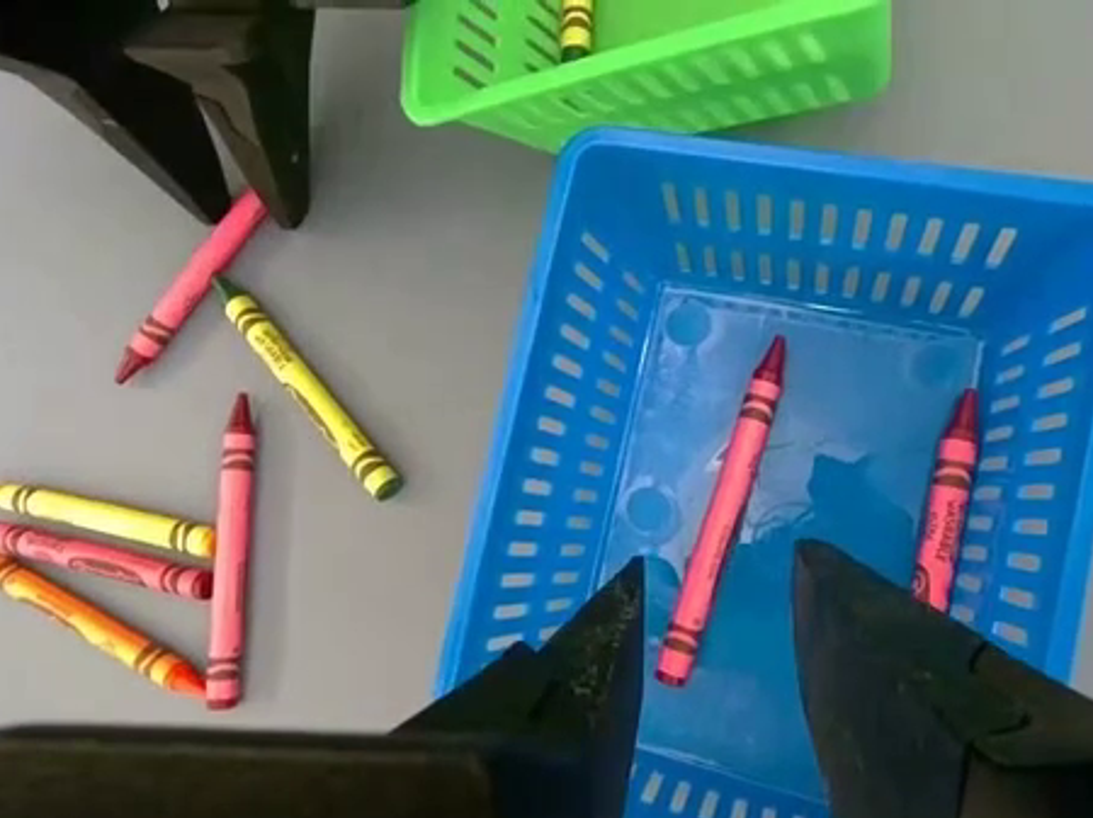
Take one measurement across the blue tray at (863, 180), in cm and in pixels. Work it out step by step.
True size ~ 11.3 cm
Opposite edges: (488, 459), (1092, 571)
Size in pixels = sqrt((1092 - 488)**2 + (571 - 459)**2) = 614 px
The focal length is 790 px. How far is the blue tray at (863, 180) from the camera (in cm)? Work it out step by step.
Depth = focal length * true size / size in pixels = 790 * 11.3 / 614 = 14.5 cm
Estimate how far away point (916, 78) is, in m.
0.21
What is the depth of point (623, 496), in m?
0.21
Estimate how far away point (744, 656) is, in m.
0.20
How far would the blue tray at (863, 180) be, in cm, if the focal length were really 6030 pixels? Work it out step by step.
Depth = focal length * true size / size in pixels = 6030 * 11.3 / 614 = 111.0 cm
